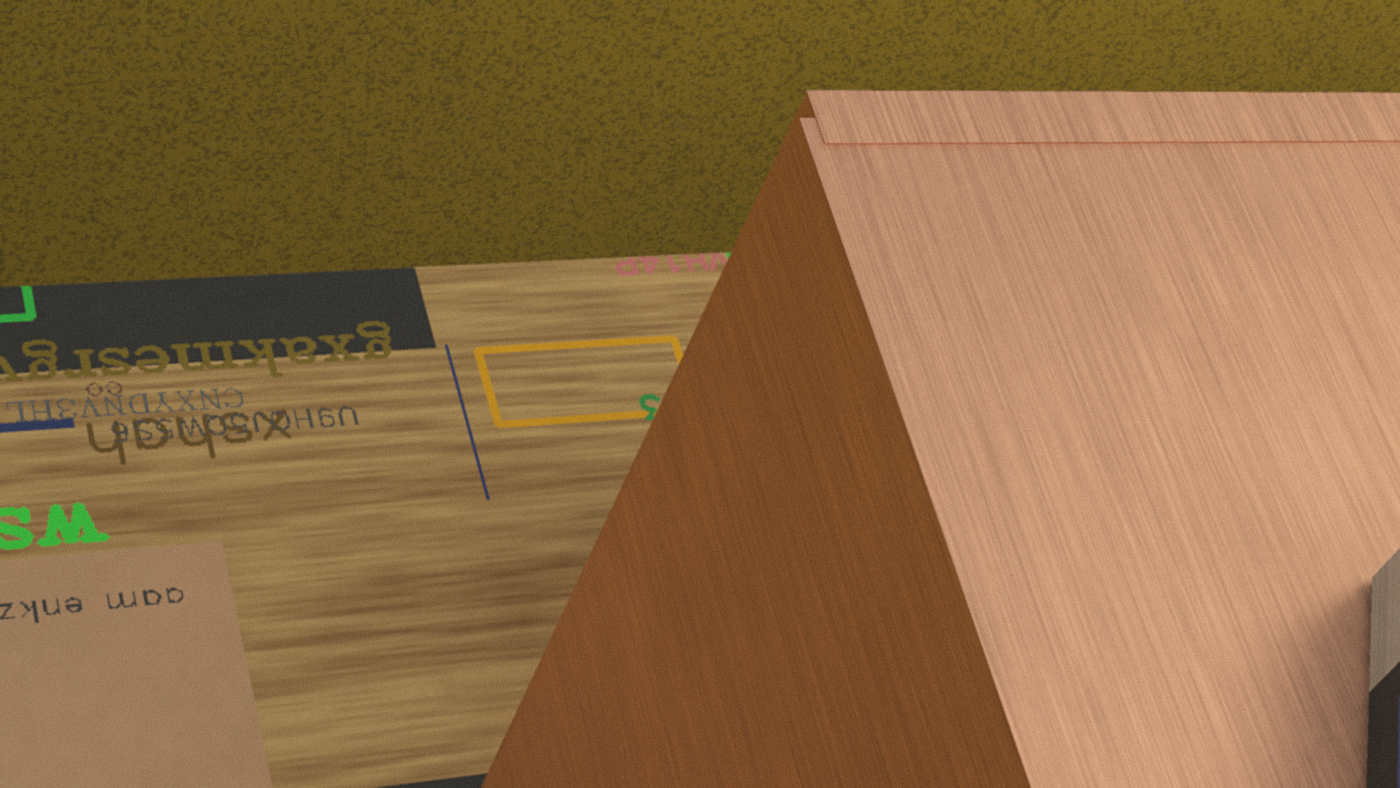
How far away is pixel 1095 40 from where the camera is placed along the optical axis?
134.5 cm

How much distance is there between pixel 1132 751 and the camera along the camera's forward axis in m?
0.449

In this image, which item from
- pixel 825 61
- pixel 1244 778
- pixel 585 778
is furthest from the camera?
pixel 825 61

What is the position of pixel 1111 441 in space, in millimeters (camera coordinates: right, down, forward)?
(79, 9, 490)

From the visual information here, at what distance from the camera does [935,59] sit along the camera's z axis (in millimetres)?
1320

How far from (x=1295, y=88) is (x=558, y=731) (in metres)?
0.882

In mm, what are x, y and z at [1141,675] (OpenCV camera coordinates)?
(80, 51, 459)

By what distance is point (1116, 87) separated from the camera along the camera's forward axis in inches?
54.58

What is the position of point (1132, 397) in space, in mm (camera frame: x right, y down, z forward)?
(85, 1, 499)

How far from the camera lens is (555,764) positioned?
683 millimetres

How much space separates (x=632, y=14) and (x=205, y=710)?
1.835 feet

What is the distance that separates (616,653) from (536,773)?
0.262ft

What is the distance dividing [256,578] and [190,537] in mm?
24

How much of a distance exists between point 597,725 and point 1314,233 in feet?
0.737

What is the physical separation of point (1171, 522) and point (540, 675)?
0.832ft

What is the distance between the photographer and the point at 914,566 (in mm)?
477

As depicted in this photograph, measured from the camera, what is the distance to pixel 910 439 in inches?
18.76

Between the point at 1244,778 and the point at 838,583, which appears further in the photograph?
the point at 838,583

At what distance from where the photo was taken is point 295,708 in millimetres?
760

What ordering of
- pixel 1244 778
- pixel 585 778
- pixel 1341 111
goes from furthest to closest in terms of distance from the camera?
pixel 585 778
pixel 1341 111
pixel 1244 778

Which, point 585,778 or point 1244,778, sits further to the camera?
point 585,778

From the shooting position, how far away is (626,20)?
1.227 m
